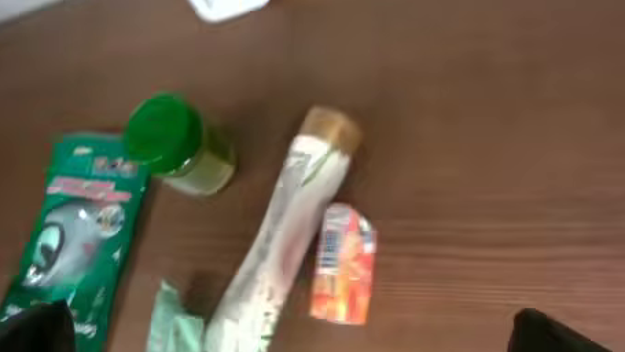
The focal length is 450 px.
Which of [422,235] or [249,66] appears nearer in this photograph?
[422,235]

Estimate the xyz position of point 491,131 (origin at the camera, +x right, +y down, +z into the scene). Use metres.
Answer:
(0.135, -0.034, 0.348)

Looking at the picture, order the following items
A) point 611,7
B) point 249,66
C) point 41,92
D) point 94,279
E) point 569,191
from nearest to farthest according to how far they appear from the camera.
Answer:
point 569,191
point 611,7
point 94,279
point 249,66
point 41,92

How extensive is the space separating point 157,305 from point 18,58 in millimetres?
524

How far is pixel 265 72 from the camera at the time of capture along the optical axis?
0.453m

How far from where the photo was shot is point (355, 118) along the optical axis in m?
0.395

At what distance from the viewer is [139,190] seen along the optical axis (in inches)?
17.15

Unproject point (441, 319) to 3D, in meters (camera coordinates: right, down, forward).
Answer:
(0.087, 0.098, 0.312)

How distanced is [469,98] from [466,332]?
17.7 cm

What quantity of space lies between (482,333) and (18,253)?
48.8 centimetres

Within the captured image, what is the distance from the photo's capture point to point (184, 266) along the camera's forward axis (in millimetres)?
402

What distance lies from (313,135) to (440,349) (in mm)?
173

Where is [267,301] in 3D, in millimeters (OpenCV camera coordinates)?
(-33, 89, 317)

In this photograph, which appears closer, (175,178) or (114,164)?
(175,178)

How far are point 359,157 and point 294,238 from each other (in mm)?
95

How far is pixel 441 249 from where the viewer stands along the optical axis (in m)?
0.329

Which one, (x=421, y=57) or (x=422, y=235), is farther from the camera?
(x=421, y=57)

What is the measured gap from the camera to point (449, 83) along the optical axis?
37.4 centimetres

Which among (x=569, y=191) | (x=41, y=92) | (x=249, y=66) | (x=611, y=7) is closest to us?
(x=569, y=191)

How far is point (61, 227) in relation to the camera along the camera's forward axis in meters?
0.432

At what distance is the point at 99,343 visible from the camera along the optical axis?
1.299 ft

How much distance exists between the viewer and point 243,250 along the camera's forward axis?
385 millimetres

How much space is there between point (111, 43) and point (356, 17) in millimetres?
338
